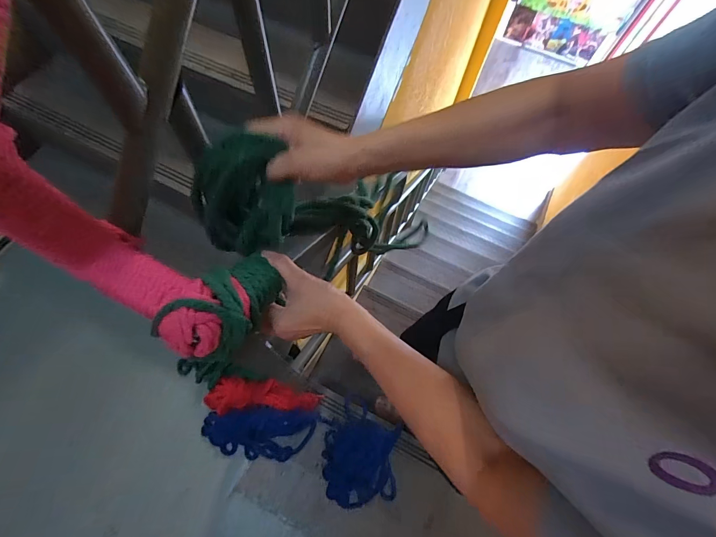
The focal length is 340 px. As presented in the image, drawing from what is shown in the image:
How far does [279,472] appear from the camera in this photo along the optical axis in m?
1.013

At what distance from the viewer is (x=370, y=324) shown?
39.2 centimetres

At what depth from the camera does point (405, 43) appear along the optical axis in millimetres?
937

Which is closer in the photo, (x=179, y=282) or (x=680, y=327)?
(x=680, y=327)

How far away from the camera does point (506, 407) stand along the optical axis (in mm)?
221

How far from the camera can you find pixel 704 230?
0.178 meters

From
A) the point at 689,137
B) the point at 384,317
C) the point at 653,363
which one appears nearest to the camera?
the point at 653,363

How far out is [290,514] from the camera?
0.986 metres

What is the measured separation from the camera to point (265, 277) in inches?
14.92

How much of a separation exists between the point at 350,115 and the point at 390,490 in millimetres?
1055

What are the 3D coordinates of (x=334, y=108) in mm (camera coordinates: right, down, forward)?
(-57, -390, 835)

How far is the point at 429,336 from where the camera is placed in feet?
2.112

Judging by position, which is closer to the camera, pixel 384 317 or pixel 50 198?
pixel 50 198

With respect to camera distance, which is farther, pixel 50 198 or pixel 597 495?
pixel 50 198

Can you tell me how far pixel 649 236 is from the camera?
208 mm

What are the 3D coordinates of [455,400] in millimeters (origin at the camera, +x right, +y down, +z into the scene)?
(93, 126, 326)

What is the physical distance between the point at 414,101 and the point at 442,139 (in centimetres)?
106.5

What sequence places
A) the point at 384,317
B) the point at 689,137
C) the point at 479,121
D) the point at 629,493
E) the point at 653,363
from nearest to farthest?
the point at 629,493, the point at 653,363, the point at 689,137, the point at 479,121, the point at 384,317

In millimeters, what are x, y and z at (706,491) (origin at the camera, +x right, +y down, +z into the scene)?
(131, 84, 129)

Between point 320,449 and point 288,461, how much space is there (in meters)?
0.102

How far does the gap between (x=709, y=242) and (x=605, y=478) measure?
0.127 metres

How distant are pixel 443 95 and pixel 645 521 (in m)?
2.383

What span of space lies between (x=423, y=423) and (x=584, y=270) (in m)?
0.192
